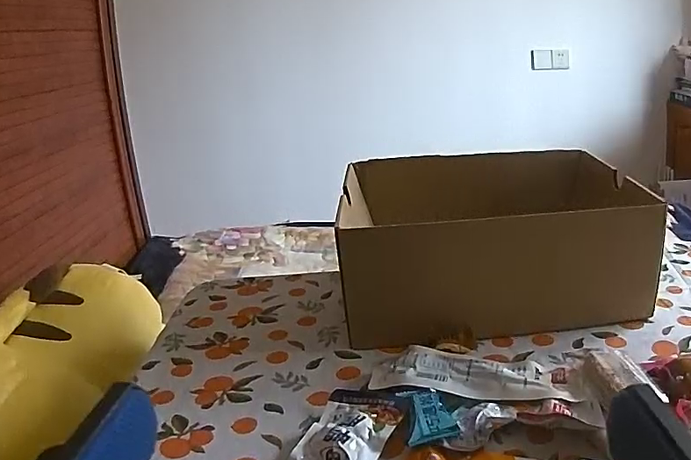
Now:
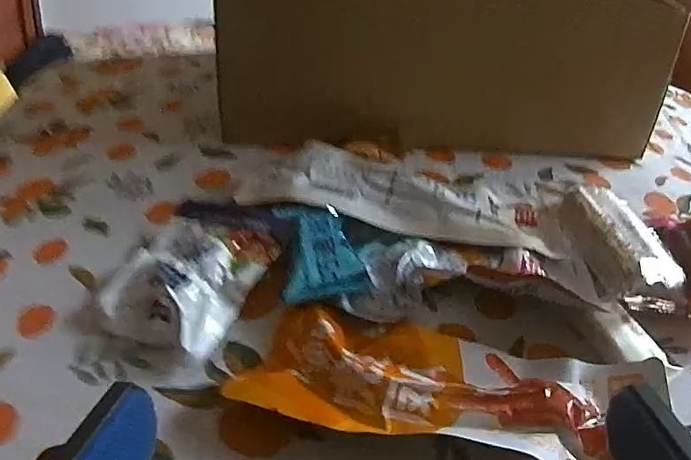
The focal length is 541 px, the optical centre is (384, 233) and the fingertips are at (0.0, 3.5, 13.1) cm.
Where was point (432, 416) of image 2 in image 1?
out of view
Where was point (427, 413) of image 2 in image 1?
out of view
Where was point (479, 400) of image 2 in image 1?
out of view
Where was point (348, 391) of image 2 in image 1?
out of view
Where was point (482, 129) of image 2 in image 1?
[531, 317]
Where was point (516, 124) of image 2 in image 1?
[555, 310]
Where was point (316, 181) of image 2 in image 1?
[420, 371]
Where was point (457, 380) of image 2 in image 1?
out of view
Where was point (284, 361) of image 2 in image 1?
out of view
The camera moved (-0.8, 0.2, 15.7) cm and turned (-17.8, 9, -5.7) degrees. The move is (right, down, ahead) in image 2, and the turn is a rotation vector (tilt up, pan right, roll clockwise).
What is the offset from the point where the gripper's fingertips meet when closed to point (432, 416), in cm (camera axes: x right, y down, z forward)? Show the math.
Same point in image 1: out of view, so can't triangulate
Depth by eye ≈ 17.8 cm
Right of the camera ≈ 1.7 cm
Down from the camera ≈ 6.3 cm
Offset = (right, down, depth) - fingertips = (1.7, 6.3, 17.8) - (0.0, 3.5, 13.1) = (1.7, 2.8, 4.7) cm
Between the fingers? no
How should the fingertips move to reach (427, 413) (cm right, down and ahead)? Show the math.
Same point in image 1: out of view, so can't triangulate
Depth by eye ≈ 17.8 cm
Right of the camera ≈ 1.5 cm
Down from the camera ≈ 6.2 cm
Offset = (right, down, depth) - fingertips = (1.5, 6.2, 17.8) - (0.0, 3.5, 13.1) = (1.5, 2.7, 4.7) cm
Between the fingers? no
